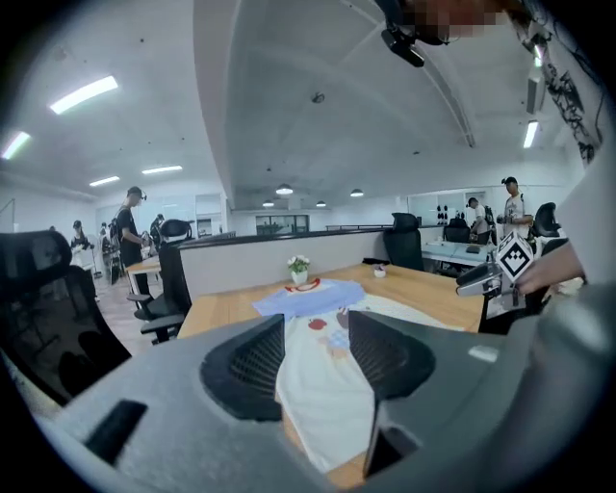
Report the depth value at pixel 310,134. Round it.
3.2 m
What's the as-the-crow-flies distance from pixel 206,217 to pixel 310,134? Round it.
4.0 m
If I'm looking through this camera, how far away is pixel 363,136? Round it.
3.2 m
How big is the depth gap between pixel 187,194 and pixel 202,326? Round it.
3.3 m
